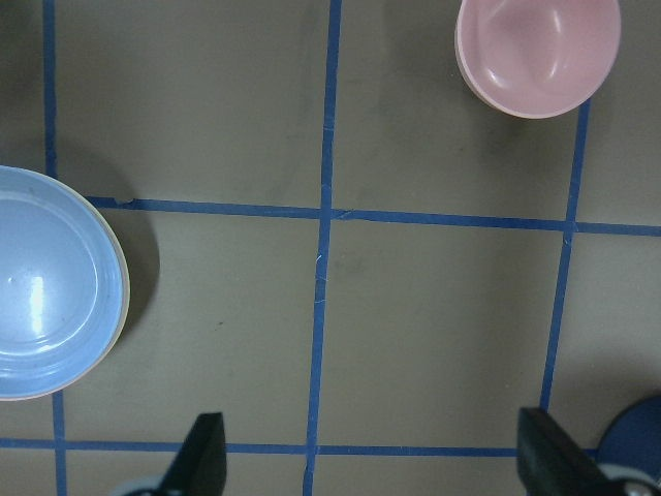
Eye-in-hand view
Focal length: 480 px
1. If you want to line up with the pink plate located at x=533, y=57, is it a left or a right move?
right
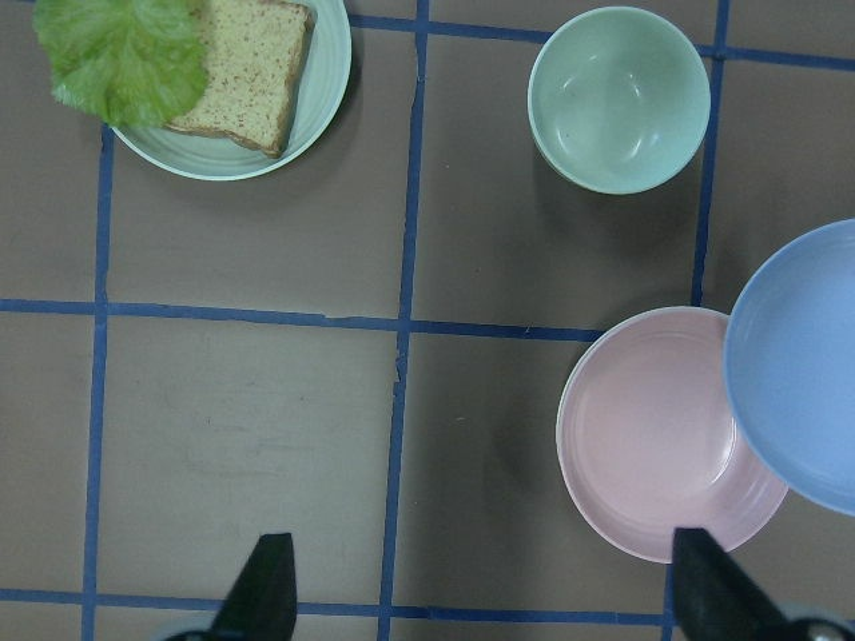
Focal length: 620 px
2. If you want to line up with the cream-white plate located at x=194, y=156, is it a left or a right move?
left
